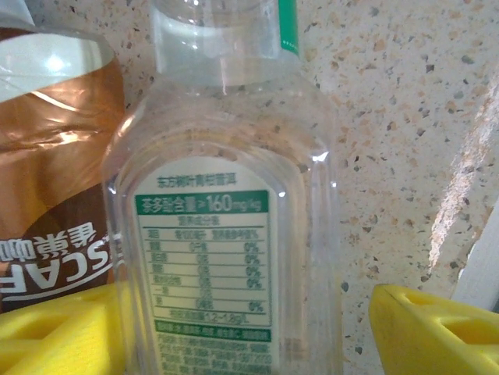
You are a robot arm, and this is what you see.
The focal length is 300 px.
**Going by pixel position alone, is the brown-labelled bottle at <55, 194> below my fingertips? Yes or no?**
No

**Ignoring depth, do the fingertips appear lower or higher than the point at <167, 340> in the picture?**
Higher

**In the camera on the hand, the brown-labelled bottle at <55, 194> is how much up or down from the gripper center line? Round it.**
0.03 meters up

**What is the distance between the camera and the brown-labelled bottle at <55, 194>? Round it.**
0.08 meters

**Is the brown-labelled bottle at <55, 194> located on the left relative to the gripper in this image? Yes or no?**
Yes

